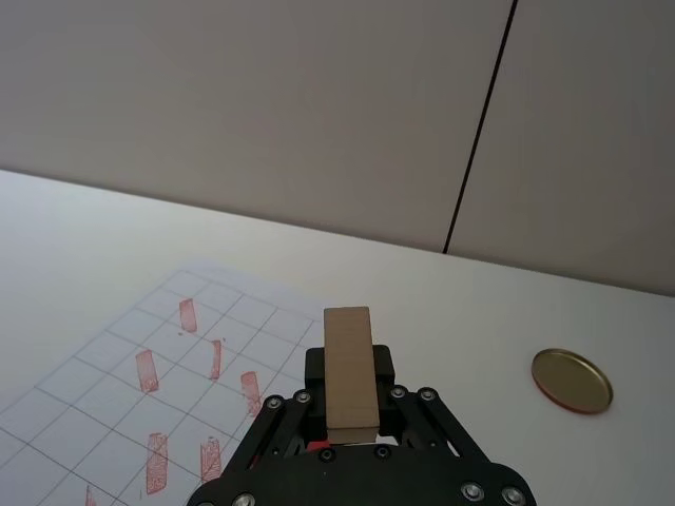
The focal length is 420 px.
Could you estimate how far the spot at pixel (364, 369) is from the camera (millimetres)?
approximately 151 millimetres
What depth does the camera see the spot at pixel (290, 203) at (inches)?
approximately 21.0 inches
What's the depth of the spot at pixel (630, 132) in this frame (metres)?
approximately 0.420 metres
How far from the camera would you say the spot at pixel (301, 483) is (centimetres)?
approximately 10.1 centimetres
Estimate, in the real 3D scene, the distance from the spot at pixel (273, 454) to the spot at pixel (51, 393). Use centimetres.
approximately 29.7 centimetres
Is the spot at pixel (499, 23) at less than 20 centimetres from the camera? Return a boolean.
false
